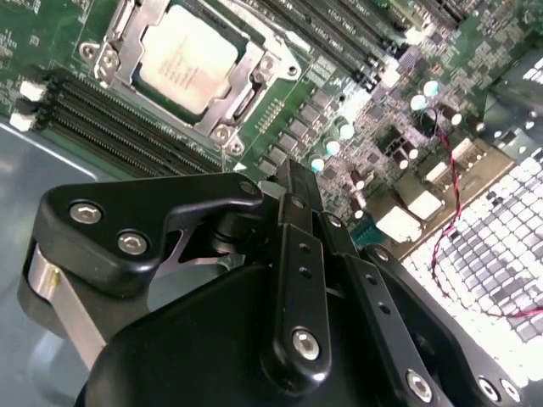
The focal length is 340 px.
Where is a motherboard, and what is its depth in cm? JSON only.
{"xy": [151, 88], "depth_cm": 18.2}
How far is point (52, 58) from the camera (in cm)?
18.0
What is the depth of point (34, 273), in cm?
7.6
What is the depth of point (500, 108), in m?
0.185
